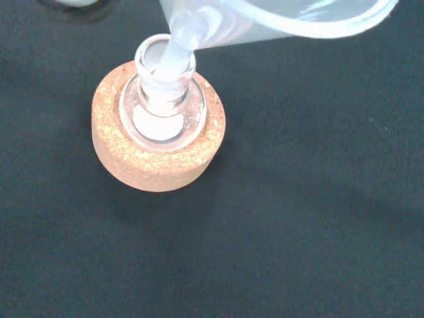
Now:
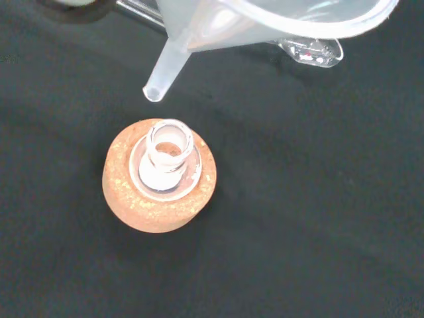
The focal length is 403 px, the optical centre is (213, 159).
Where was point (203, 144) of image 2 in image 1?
[208, 85]
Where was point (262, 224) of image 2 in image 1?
[282, 178]
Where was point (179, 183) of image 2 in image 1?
[181, 132]
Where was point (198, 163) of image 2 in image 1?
[202, 104]
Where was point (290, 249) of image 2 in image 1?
[317, 205]
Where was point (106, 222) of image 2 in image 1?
[100, 181]
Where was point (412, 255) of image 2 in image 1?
out of view
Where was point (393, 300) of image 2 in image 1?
out of view
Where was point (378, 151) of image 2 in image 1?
[412, 93]
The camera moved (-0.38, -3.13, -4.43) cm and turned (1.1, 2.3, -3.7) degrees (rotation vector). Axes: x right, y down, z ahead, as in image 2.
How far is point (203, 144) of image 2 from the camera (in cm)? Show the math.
Same point in image 1: (208, 85)
Lens distortion: small
With the camera's turn undone = (208, 85) rotated by (-1.1, -2.3, 3.7) degrees = (196, 92)
Shift in y = 92 - 144 = -52 px
Pixels from centre = 92 - 159 = -67 px
Depth = (focal length * move down - pixels from centre * move ahead) / shift = (403 * (-3.13) - (-67) * (-4.43)) / (-52) = (-1261.39 - 296.81) / (-52) = -1558.2 / (-52) = 30.0 cm
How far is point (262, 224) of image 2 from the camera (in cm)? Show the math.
Same point in image 1: (282, 178)
Lens distortion: small
With the camera's turn undone = (282, 178) rotated by (-1.1, -2.3, 3.7) degrees = (264, 189)
Shift in y = 189 - 224 = -35 px
Pixels from centre = 189 - 159 = 30 px
Depth = (focal length * move down - pixels from centre * move ahead) / shift = (403 * (-3.13) - 30 * (-4.43)) / (-35) = (-1261.39 - (-132.9)) / (-35) = -1128.49 / (-35) = 32.2 cm
